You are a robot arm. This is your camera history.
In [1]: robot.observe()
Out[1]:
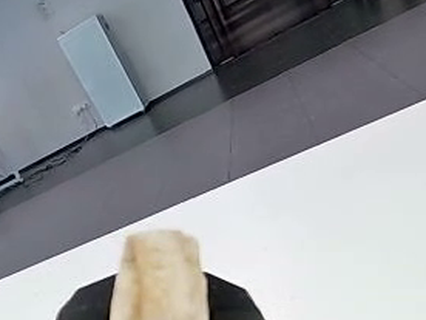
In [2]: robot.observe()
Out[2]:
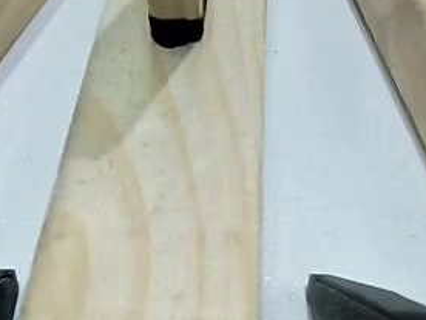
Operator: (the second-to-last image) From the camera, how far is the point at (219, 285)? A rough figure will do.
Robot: The camera is separated from the point at (219, 285) by 79mm.
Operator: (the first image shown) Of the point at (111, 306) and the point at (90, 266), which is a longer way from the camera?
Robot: Of the point at (111, 306) and the point at (90, 266), the one sitting further away is the point at (90, 266).
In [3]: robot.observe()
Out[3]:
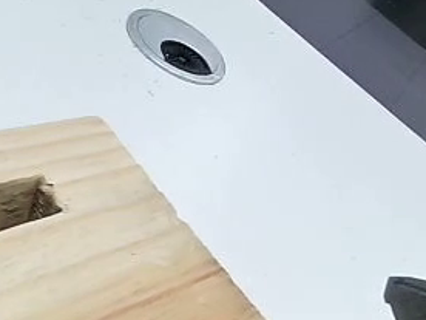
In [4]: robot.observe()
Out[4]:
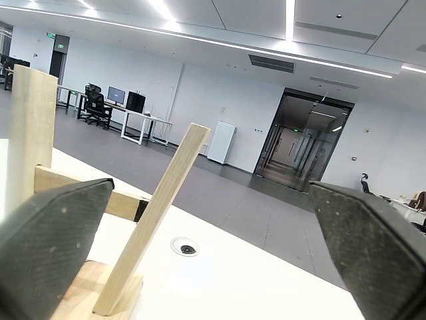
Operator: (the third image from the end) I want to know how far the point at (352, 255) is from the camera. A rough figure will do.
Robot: The depth at the point at (352, 255) is 110mm.
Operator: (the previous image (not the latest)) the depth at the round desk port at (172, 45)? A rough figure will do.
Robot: The estimated depth of the round desk port at (172, 45) from the camera is 255mm.
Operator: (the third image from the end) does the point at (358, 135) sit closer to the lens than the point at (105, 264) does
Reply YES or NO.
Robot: NO.
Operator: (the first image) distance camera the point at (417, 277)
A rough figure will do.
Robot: The point at (417, 277) sits 234mm from the camera.
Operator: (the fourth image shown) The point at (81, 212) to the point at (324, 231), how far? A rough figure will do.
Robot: Straight-line distance, the point at (81, 212) to the point at (324, 231): 94mm.
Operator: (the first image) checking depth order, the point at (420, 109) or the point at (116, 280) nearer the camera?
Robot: When the point at (420, 109) and the point at (116, 280) are compared by distance to the camera, the closer is the point at (116, 280).
